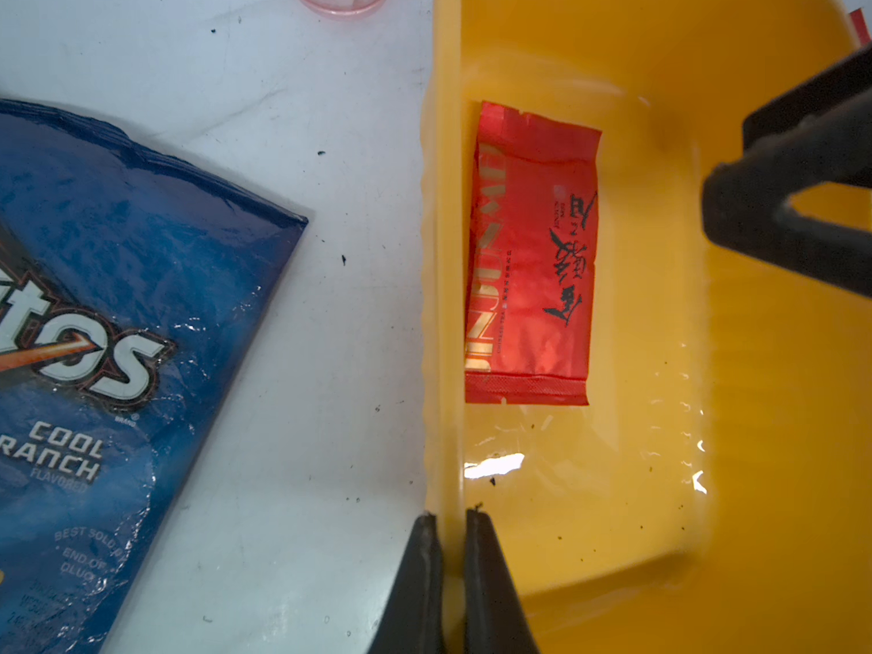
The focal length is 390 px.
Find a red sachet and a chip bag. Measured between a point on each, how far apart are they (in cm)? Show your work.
Red sachet: at (535, 180), depth ≈ 16.3 cm
Chip bag: at (78, 269), depth ≈ 15.1 cm
Gap across the image ≈ 18.5 cm
Depth gap = 16.3 − 15.1 = 1.2 cm
Distance = √(gap across the image² + depth gap²) = √(18.5² + 1.2²) = 18.5 cm
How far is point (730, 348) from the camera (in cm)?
18.6
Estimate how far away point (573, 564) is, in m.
0.167
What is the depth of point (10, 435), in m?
0.136
